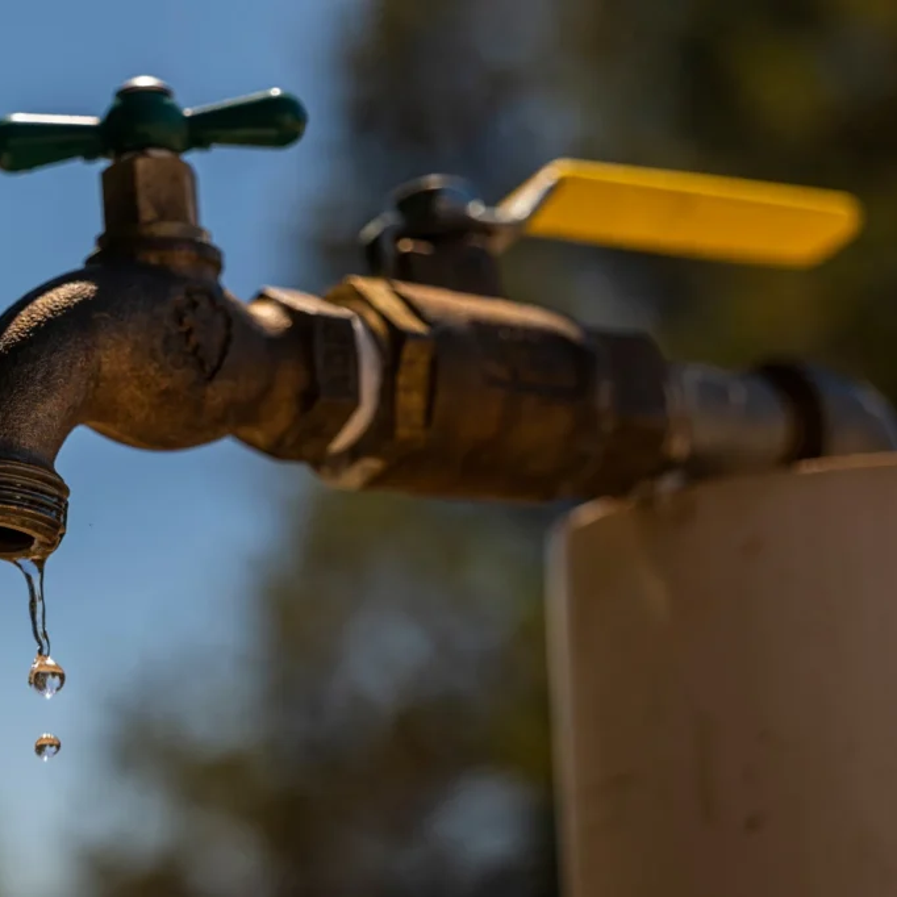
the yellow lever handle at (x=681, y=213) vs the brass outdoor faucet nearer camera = the brass outdoor faucet
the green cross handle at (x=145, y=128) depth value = 18 in
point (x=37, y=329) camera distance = 16 in
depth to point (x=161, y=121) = 18 in
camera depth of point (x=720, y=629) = 19 in
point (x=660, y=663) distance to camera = 19 in
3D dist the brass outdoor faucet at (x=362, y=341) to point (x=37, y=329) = 3 in
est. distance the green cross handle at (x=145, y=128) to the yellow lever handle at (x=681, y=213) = 6 in
